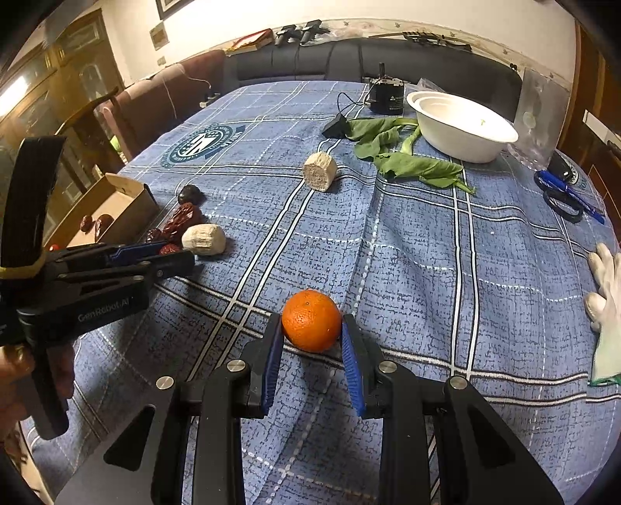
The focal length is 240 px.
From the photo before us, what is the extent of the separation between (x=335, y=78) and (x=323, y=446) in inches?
51.59

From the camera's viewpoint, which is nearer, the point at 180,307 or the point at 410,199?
the point at 180,307

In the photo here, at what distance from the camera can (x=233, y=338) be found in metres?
0.144

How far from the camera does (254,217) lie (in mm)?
203

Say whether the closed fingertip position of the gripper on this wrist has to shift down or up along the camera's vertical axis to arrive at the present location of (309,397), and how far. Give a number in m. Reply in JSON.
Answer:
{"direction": "down", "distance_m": 0.040}

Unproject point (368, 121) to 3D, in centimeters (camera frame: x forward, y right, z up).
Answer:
(26.1, 7.7, 17.6)

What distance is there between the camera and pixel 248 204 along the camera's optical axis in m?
0.216

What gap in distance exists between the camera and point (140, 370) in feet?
0.434

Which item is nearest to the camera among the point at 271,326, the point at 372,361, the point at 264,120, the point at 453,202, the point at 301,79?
the point at 372,361

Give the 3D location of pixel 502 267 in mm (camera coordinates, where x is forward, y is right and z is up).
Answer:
(139, 149, -6)

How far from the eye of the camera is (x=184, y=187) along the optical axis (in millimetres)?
223

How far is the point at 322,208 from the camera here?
19.9 centimetres

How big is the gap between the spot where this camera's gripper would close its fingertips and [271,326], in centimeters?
2.9

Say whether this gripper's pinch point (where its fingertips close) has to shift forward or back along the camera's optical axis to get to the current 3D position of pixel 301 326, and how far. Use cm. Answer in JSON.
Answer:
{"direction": "back", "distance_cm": 2.4}

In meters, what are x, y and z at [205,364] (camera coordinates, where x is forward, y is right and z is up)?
(0.134, -0.067, -0.068)

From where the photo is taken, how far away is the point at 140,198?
0.684 feet

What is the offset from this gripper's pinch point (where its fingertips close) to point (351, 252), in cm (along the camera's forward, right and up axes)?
(3.6, 2.9, 4.1)

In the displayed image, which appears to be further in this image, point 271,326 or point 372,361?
point 271,326

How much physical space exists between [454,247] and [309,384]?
0.141m

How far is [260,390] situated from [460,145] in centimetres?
27.4

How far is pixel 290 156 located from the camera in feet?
0.853

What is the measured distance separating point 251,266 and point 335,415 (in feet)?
0.385

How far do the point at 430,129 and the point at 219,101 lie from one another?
49.3cm

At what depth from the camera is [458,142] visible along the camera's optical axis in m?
0.194

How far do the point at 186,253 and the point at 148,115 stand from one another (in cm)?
150.3

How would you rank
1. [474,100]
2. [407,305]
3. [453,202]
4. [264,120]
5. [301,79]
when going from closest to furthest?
[407,305]
[453,202]
[264,120]
[474,100]
[301,79]

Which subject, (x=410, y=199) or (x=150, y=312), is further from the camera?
(x=410, y=199)
